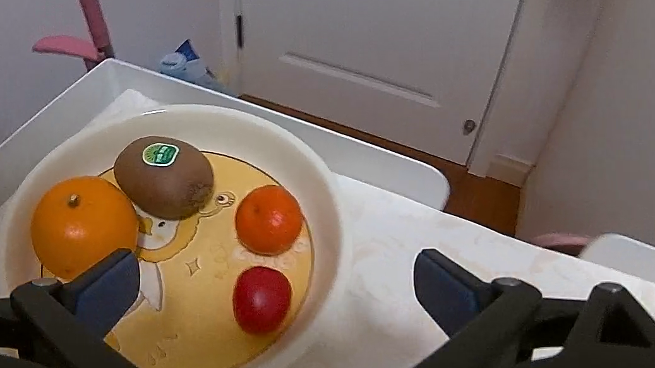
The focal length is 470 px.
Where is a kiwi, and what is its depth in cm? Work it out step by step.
Location: (167, 175)
Endpoints: (127, 146), (202, 204)
Apparent size = √((202 - 127)² + (204 - 146)²) = 95 px
True size ≈ 5.7 cm
Depth = focal length × true size / apparent size = 470 × 5.7 / 95 = 28.2 cm
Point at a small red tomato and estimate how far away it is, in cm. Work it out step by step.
Location: (261, 298)
Endpoints: (233, 300), (290, 300)
Apparent size = 290 - 233 = 57 px
True size ≈ 2.8 cm
Depth = focal length × true size / apparent size = 470 × 2.8 / 57 = 23.1 cm
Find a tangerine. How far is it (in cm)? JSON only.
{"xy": [83, 218], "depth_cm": 22.3}
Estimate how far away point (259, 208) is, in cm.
25.1
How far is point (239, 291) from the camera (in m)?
0.224
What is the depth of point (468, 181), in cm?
129.3
